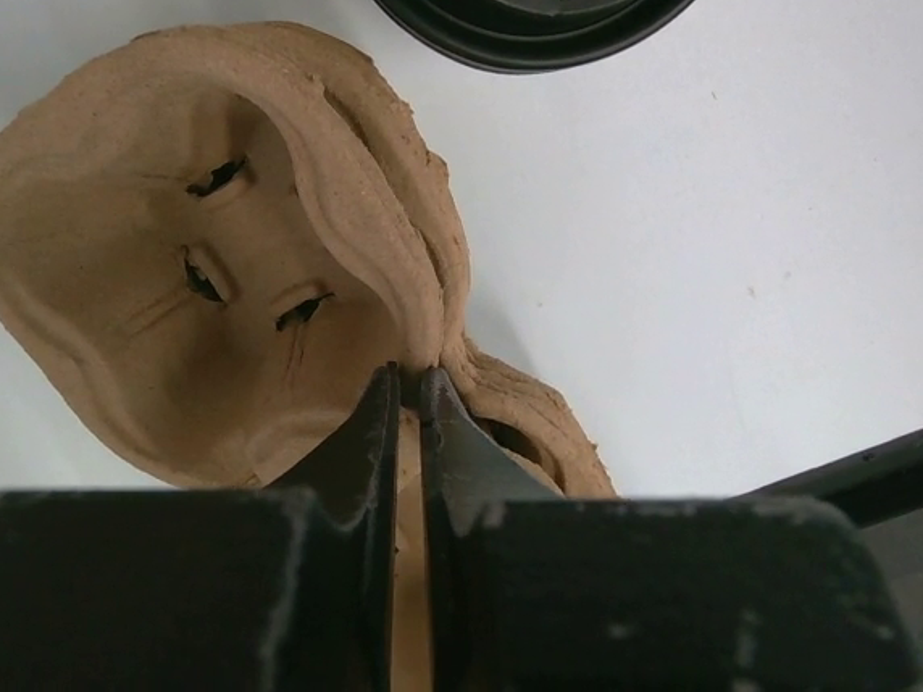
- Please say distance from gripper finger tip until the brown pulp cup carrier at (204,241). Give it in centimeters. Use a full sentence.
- Distance from the claw tips to the brown pulp cup carrier at (204,241) is estimated at 7.4 centimeters.
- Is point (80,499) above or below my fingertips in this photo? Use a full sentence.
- In the photo, point (80,499) is below the fingertips.
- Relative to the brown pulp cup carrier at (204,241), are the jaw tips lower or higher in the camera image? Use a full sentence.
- The jaw tips are lower in the camera image.
